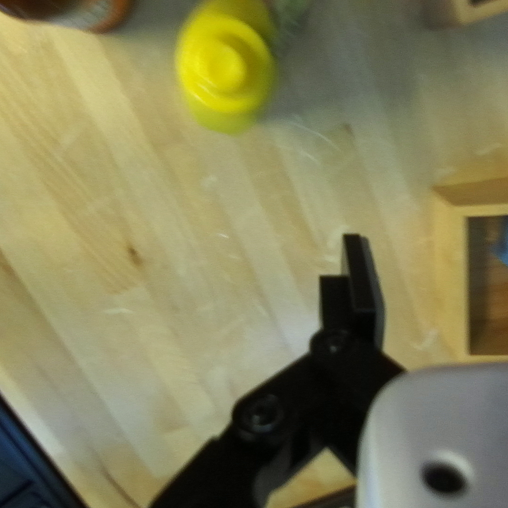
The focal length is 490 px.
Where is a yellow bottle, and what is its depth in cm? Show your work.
Pixel: (226, 37)
Edge pixels: (176, 63), (275, 68)
Size in pixels = sqrt((275 - 176)**2 + (68 - 63)**2) = 99 px
True size ~ 4.4 cm
Distance = focal length * true size / size in pixels = 490 * 4.4 / 99 = 21.8 cm
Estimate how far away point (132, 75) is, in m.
0.34
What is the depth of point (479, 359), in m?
0.38
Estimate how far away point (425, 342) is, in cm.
43.9
